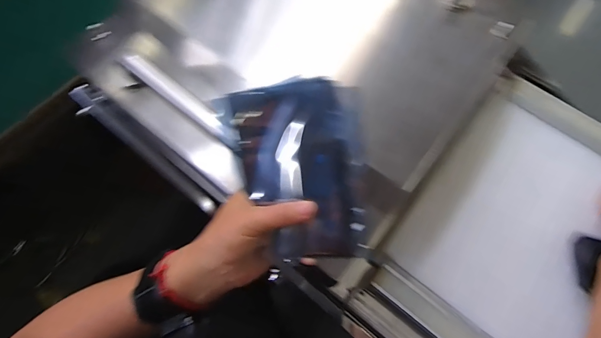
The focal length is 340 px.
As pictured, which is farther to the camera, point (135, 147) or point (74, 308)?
point (135, 147)

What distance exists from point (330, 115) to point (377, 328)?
1.025 feet

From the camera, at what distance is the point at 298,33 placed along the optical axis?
1.730m

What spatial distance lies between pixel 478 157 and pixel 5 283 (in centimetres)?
132.8

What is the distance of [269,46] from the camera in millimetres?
1750

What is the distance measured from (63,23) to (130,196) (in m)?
0.568

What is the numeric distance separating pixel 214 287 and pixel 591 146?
552 mm

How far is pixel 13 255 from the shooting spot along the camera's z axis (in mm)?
1005

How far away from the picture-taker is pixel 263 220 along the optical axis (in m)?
0.286

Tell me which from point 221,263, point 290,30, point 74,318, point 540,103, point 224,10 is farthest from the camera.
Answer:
point 290,30

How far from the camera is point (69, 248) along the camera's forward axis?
41.00 inches

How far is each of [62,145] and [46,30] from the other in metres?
0.277

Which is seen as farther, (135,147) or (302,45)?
(302,45)

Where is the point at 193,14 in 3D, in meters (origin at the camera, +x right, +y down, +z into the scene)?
(-0.459, -0.665, 1.459)

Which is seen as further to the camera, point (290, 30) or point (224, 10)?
point (290, 30)

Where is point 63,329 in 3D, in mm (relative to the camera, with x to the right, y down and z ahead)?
(-225, 152, 322)

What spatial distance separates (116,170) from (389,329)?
97.3 cm

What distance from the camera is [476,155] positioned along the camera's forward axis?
59.3cm

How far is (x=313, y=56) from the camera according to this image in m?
1.832

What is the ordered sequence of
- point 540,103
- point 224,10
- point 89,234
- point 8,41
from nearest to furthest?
point 540,103 → point 8,41 → point 89,234 → point 224,10

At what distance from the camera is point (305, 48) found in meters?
1.796

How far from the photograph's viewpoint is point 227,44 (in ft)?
5.417

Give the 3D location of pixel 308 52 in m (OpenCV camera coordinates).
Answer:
(0.040, -0.621, 1.815)
